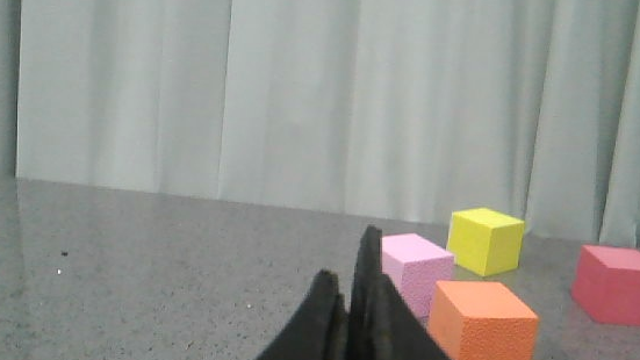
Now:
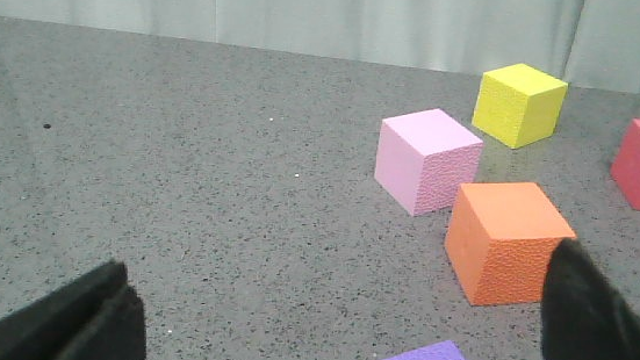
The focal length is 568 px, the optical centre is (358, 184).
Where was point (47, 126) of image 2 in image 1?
[64, 253]
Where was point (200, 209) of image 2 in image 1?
[202, 314]
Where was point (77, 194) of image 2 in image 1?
[90, 302]
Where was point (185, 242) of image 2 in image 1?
[188, 338]
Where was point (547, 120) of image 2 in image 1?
[511, 252]
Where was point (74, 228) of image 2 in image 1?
[88, 326]
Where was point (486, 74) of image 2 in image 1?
[454, 215]
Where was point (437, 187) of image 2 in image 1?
[416, 295]
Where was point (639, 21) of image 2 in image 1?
[581, 179]
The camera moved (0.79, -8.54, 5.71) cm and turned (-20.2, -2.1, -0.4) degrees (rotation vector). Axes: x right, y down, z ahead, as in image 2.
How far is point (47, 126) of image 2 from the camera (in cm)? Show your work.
Match in image 1: (64, 253)
Lens distortion: small
With the camera's turn undone = (64, 253) rotated by (20.2, 2.1, 0.4) degrees = (85, 49)
Disparity in y = 49 - 126 = -77 px
Pixels from centre = 49 - 184 = -135 px
Depth = (focal length * move down - pixels from centre * move ahead) / disparity = (568 * (-8.54) - (-135) * 5.71) / (-77) = (-4850.72 - (-770.85)) / (-77) = -4079.87 / (-77) = 53.0 cm
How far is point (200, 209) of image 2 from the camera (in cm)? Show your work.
Match in image 1: (202, 314)
Lens distortion: small
With the camera's turn undone = (202, 314) rotated by (20.2, 2.1, 0.4) degrees = (227, 110)
Disparity in y = 110 - 209 = -99 px
Pixels from centre = 110 - 184 = -74 px
Depth = (focal length * move down - pixels from centre * move ahead) / disparity = (568 * (-8.54) - (-74) * 5.71) / (-99) = (-4850.72 - (-422.54)) / (-99) = -4428.18 / (-99) = 44.7 cm
